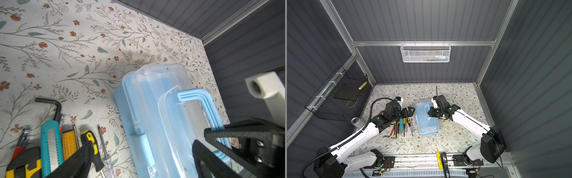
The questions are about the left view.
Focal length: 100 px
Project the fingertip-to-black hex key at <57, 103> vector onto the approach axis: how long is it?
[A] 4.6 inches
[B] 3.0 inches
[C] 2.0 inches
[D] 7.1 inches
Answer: A
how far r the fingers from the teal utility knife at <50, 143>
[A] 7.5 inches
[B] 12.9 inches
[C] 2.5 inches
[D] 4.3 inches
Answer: A
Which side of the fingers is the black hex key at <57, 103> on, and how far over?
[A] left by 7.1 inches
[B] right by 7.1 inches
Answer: A
